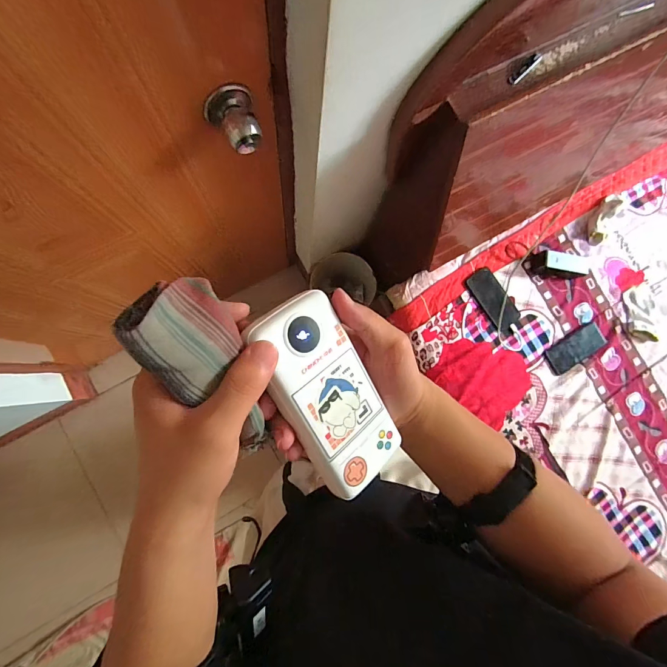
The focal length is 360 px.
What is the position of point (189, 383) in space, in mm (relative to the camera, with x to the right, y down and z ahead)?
(-78, 27, 191)

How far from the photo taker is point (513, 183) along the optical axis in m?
0.879

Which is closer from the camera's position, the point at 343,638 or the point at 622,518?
the point at 343,638

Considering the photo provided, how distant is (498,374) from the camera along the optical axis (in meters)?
0.920

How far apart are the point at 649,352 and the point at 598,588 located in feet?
3.112

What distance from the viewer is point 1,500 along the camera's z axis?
4.335ft

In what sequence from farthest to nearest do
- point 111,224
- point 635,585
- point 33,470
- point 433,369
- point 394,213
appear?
point 33,470, point 394,213, point 433,369, point 111,224, point 635,585

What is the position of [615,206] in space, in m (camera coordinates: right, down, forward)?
(0.745, -0.338, 0.940)

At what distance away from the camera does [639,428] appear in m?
0.946

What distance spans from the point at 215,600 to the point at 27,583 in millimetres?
1840

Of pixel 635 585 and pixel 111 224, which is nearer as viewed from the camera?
pixel 635 585

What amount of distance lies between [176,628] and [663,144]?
1.518 metres

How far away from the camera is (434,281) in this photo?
35.61 inches

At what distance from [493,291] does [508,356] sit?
0.571ft

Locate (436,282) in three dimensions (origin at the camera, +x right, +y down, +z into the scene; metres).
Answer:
(0.262, -0.130, 0.906)

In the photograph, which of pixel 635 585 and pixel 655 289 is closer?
pixel 635 585

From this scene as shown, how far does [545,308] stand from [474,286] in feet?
0.658

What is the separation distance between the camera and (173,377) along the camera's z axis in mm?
184

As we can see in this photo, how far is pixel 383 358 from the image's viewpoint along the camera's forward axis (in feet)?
0.838

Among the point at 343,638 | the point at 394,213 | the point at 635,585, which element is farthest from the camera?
the point at 394,213

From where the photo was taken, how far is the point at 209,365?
196mm

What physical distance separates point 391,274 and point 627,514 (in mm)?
905

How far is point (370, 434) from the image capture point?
0.258 meters
